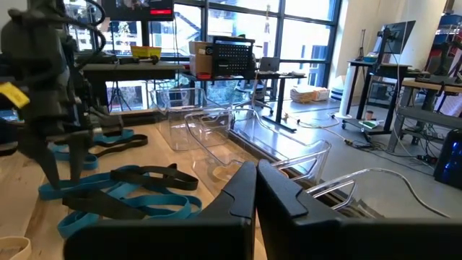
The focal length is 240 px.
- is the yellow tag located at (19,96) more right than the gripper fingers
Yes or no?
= no
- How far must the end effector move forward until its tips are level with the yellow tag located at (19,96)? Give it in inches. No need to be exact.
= 7
